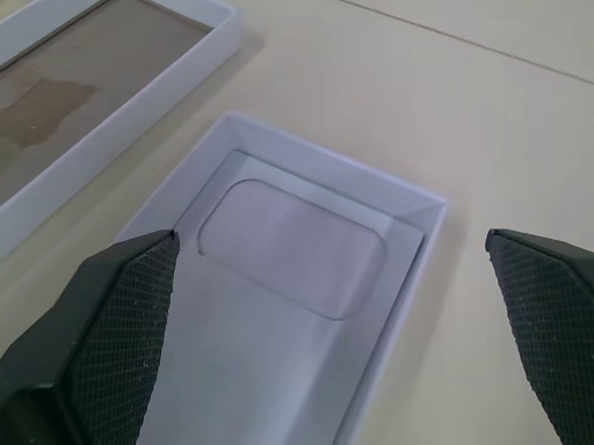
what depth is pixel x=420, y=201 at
187mm
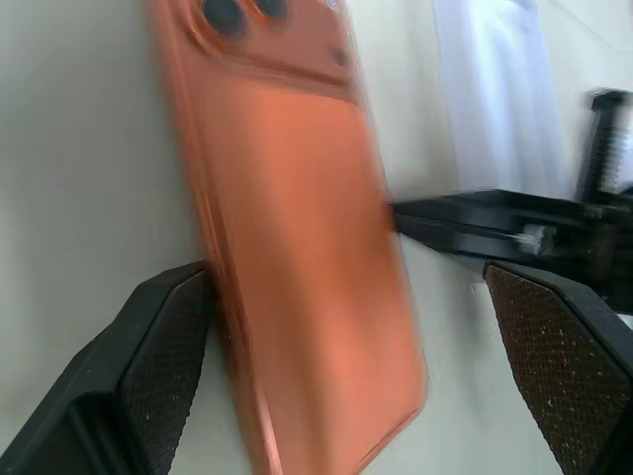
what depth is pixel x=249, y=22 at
101mm
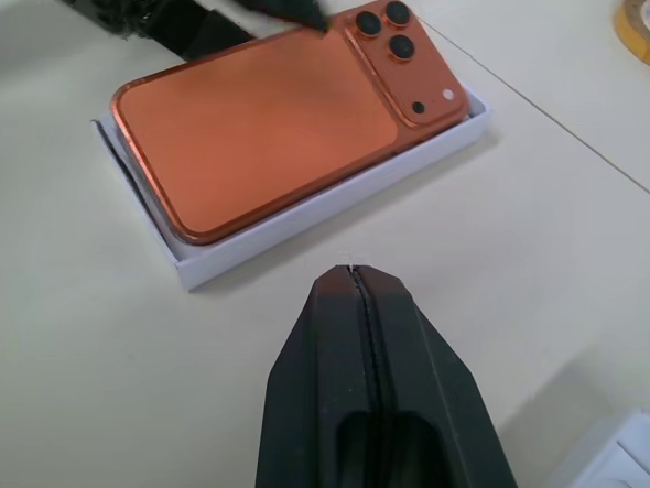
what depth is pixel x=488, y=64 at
291mm
